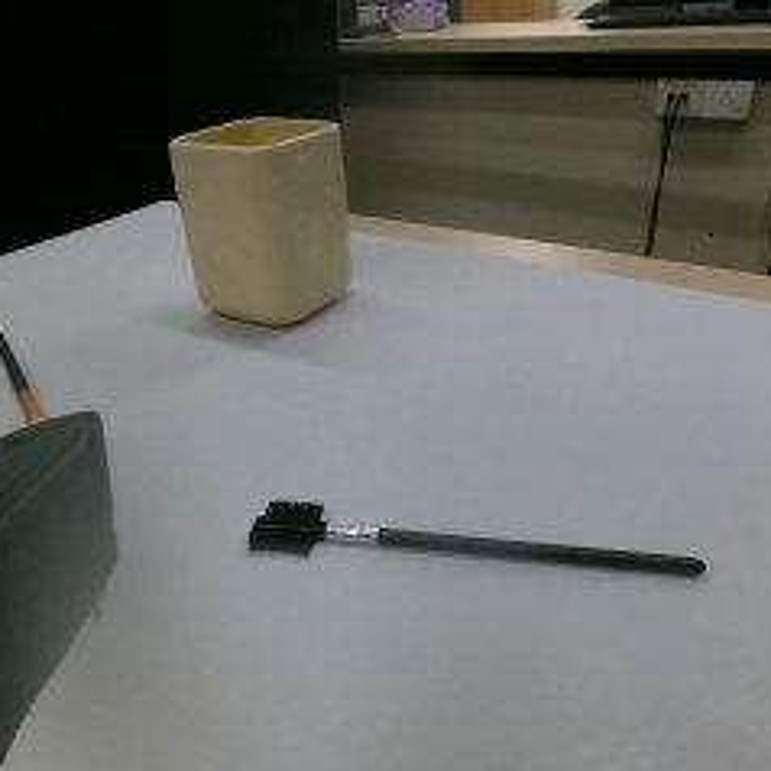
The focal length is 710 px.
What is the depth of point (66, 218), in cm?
90.0
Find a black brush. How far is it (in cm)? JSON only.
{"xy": [289, 526], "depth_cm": 27.0}
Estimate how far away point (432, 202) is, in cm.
172.2
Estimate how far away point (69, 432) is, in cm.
8.2
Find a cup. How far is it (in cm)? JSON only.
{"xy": [257, 166], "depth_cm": 38.0}
